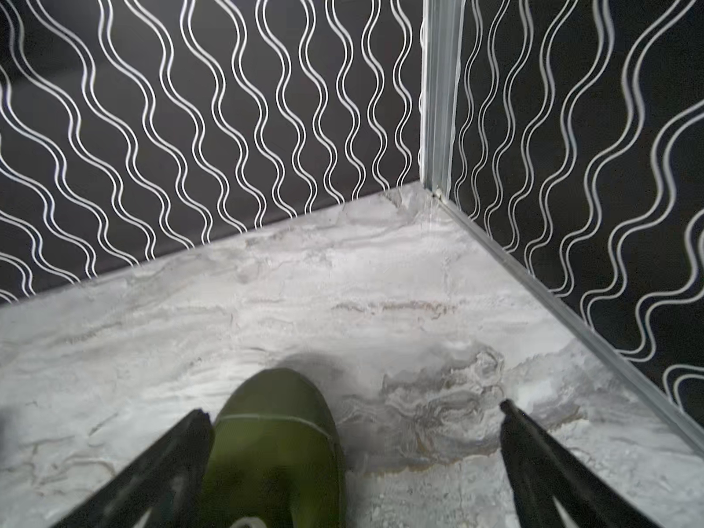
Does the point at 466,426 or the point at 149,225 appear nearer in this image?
the point at 466,426

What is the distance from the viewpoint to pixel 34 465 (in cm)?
23.7

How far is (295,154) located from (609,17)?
1.153 feet

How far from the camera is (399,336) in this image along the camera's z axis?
0.28 m

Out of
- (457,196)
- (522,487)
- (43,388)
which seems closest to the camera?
(522,487)

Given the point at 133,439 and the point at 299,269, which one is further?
the point at 299,269

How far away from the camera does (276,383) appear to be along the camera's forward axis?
0.22 m

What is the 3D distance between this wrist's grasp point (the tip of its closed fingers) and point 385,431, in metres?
0.14

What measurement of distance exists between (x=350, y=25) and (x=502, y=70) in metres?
0.20

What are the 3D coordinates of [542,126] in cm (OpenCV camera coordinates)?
(18.2, -12.3, 27.6)

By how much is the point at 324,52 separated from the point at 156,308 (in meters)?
0.36

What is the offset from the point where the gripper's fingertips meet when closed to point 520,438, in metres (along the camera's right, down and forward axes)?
(0.046, -0.002, -0.012)

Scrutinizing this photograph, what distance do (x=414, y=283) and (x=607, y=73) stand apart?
0.22 meters

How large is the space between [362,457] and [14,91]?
1.609ft

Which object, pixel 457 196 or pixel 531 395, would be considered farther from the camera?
pixel 457 196

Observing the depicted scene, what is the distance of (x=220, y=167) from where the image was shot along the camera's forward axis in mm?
413

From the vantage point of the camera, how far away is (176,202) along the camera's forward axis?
41.9 centimetres

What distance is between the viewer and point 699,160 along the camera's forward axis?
0.17 m

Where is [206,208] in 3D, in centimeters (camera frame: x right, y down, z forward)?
(-21.2, -7.6, 43.4)

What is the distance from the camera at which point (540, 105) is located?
0.895 feet

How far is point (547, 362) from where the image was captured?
240 millimetres

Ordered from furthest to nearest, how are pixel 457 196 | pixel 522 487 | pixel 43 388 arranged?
pixel 457 196 → pixel 43 388 → pixel 522 487

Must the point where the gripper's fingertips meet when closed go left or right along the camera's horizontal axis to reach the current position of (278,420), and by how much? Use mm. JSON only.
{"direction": "left", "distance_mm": 49}

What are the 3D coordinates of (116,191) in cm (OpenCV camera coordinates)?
(-30.6, -8.8, 39.0)

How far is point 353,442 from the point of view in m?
0.22

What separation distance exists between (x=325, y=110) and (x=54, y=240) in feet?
1.29

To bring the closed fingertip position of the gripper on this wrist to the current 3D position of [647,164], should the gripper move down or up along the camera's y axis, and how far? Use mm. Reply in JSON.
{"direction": "up", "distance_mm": 114}
